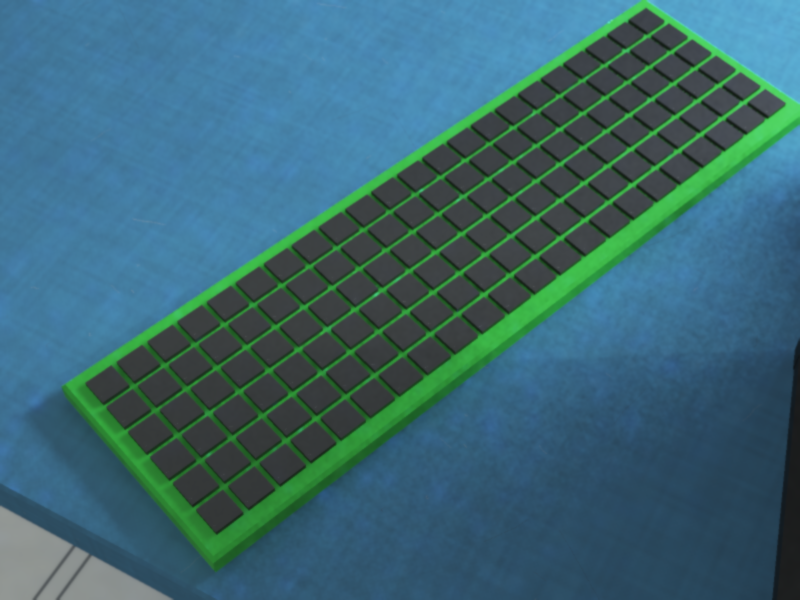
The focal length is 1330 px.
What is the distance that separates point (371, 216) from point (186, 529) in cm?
20.5

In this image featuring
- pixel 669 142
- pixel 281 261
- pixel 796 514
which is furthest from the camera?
pixel 669 142

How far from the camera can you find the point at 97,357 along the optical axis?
701 mm

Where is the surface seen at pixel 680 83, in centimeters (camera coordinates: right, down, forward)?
(16.6, -12.8, 78.9)

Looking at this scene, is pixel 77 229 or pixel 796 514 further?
pixel 77 229

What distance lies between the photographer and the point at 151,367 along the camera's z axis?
67.7 cm

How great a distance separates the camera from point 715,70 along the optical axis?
0.795m

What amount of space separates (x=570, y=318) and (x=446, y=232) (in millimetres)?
82

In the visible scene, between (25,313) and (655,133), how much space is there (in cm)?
36.9

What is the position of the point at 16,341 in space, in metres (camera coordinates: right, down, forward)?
(-0.204, 0.022, 0.708)

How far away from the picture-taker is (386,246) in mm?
721

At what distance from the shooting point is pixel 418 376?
67.1cm

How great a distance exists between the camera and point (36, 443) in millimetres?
671

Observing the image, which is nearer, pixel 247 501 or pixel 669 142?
pixel 247 501

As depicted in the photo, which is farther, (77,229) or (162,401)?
(77,229)

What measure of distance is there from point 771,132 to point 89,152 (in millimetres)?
399

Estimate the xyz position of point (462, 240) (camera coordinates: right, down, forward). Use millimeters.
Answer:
(34, -32, 722)

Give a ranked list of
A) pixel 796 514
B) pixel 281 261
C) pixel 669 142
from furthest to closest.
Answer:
pixel 669 142
pixel 281 261
pixel 796 514

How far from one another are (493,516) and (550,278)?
0.136 metres

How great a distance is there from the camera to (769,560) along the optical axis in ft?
2.059

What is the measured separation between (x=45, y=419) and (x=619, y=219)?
0.323 m

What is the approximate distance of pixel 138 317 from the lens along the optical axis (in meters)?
0.716

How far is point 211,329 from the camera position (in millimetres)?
691
